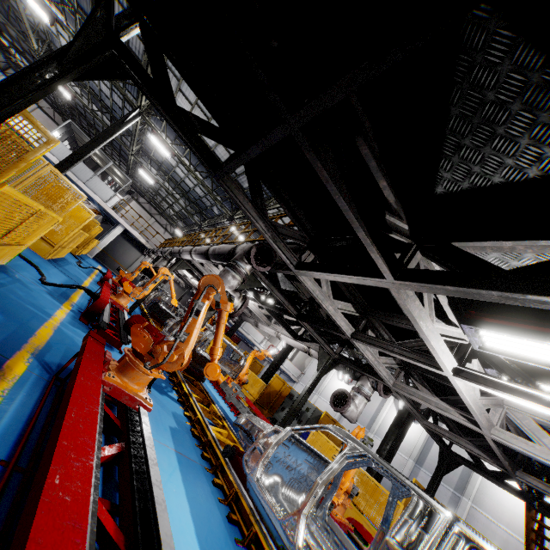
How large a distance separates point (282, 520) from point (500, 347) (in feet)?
11.2

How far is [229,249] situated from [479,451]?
7463mm

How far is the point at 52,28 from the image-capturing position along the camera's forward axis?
653 inches

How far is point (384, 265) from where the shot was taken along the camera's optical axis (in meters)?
3.00

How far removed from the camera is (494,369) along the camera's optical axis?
12.4 ft

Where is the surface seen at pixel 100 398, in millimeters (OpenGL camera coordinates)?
(-1971, -1397, -3115)

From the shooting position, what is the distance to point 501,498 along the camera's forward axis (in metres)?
17.8

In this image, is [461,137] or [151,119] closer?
[461,137]

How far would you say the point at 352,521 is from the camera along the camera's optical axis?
639cm

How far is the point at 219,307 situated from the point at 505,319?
3.83m

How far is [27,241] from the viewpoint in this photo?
6.00 m

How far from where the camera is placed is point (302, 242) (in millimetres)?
4875

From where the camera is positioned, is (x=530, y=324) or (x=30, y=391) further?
(x=530, y=324)

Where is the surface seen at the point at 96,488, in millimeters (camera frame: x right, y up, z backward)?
(-1346, -1612, -2076)

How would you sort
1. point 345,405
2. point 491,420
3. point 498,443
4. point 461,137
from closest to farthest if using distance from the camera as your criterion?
point 461,137 < point 491,420 < point 498,443 < point 345,405

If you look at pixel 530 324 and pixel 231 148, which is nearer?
pixel 530 324

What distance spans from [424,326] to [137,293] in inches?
373

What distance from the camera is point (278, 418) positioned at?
14.2m

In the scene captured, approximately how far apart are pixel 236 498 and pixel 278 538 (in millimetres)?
1055

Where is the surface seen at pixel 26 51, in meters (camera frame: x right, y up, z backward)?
(-20.20, 18.18, -22.33)

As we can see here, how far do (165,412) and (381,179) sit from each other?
218 inches

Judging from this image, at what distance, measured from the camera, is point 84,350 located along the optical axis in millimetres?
3293

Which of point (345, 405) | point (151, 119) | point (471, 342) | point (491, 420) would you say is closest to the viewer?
point (471, 342)
